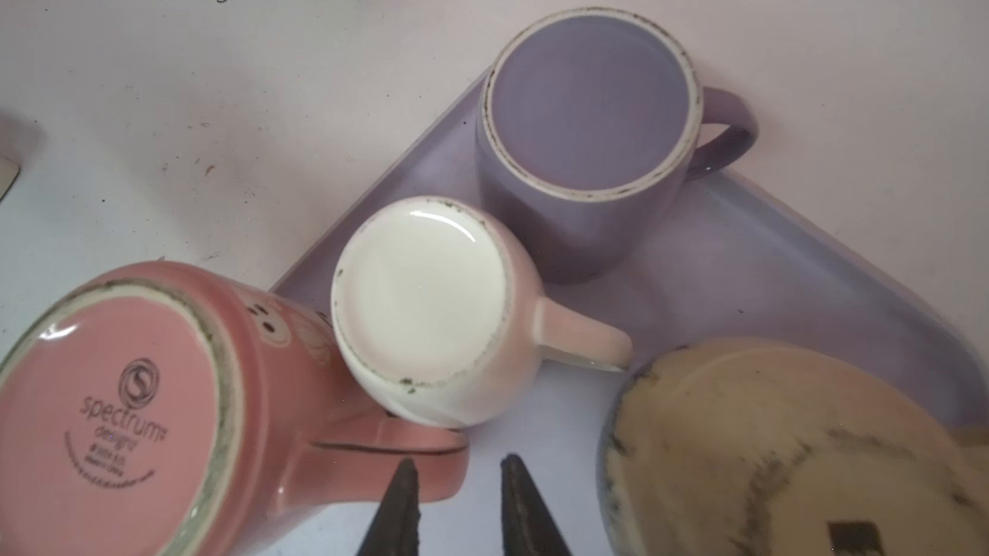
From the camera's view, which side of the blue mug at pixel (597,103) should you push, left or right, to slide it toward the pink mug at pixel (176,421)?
right
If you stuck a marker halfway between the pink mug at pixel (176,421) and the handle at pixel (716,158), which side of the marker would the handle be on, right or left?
right
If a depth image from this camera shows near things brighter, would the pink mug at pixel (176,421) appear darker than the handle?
no
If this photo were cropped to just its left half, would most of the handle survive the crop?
no
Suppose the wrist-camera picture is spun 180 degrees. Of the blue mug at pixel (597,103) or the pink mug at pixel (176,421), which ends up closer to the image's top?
the pink mug
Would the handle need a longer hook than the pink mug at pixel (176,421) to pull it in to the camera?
yes
